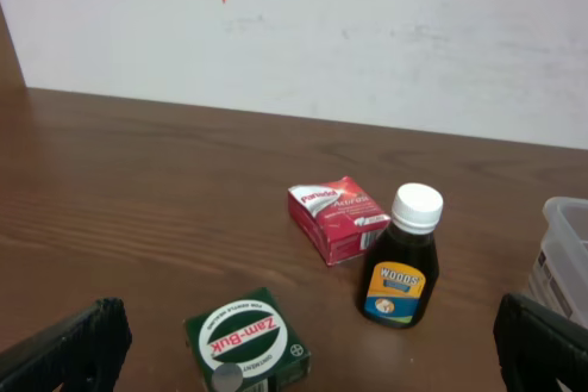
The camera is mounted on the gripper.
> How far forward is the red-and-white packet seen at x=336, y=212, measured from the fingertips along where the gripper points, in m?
0.231 m.
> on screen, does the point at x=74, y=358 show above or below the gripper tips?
Below.
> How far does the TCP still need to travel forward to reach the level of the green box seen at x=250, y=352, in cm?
9.5 cm.
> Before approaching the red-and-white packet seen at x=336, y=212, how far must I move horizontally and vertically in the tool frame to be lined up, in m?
0.030 m right and 0.110 m down.
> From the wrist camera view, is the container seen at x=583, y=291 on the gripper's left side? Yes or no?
No.
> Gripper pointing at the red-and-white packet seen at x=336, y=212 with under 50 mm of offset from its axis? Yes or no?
No.
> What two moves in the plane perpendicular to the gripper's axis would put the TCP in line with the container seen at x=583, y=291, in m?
0.158 m right and 0.079 m down.
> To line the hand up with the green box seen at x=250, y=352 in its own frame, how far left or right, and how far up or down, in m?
0.032 m left and 0.128 m down.
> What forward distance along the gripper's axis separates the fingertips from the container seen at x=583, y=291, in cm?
9.5 cm.
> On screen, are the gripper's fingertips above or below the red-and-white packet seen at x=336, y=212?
Below.
